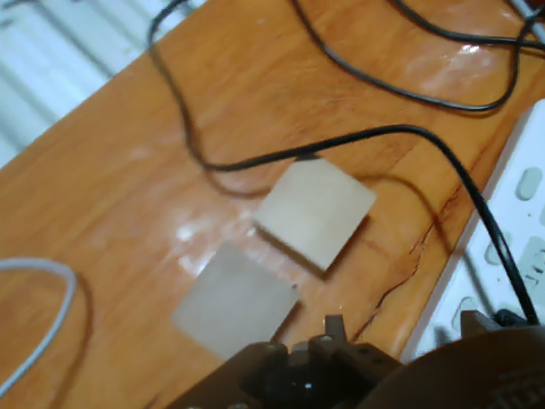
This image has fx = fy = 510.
For this image, determine the depth of point (354, 185). Use inches. A rough figure will do.
11 in.
How far away does point (362, 118) sit from the point where this was shot? Use inches. A rough figure will do.
Around 13 in.
What depth would a depth sensor at the camera report for point (526, 82)? Use inches. A rough figure will do.
Somewhere near 13 in.
